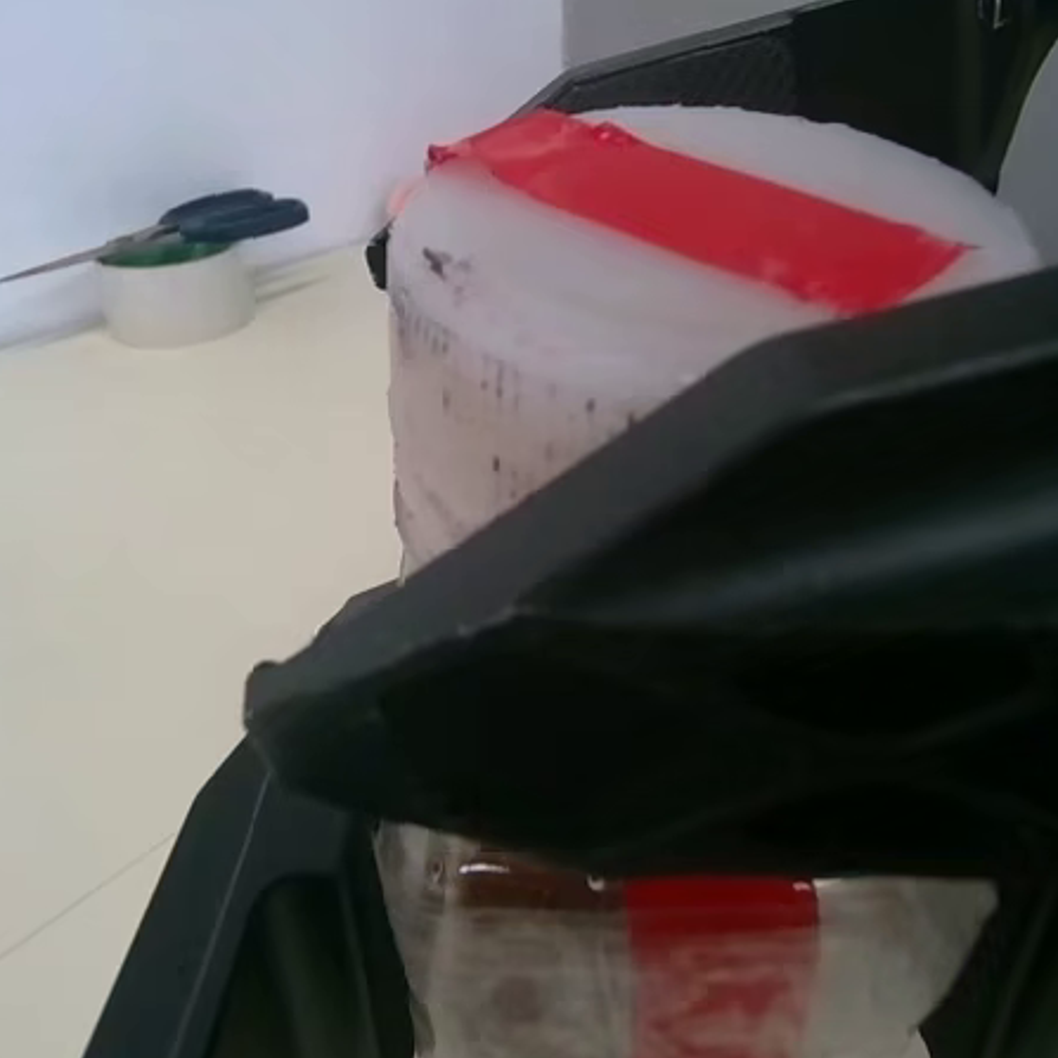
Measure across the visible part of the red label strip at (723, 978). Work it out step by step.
True size ≈ 1.2 cm
Opposite edges: (633, 978), (813, 978)
Apparent size = 813 - 633 = 180 px
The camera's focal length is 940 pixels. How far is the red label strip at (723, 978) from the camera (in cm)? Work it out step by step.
Distance = focal length × true size / apparent size = 940 × 1.2 / 180 = 6.3 cm
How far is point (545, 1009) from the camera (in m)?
0.065
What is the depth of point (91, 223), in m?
0.555
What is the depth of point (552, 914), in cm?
6.2
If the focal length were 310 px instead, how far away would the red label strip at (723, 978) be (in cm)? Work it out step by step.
Distance = focal length × true size / apparent size = 310 × 1.2 / 180 = 2.1 cm
